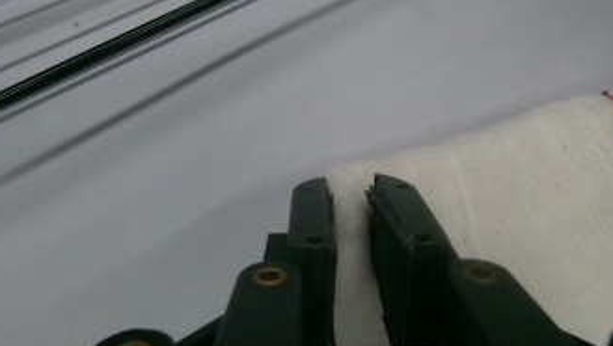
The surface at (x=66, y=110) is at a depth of 12.8 cm.
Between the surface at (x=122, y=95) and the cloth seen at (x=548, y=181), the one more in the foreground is the cloth seen at (x=548, y=181).
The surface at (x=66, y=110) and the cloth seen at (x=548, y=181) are 13.9 cm apart.
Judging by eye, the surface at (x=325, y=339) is 7.3 cm from the camera.
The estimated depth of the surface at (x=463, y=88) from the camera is 14.7 cm.
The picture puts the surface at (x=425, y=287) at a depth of 7.1 cm.
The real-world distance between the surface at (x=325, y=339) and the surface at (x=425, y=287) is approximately 2.1 cm.
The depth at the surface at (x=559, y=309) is 8.6 cm.
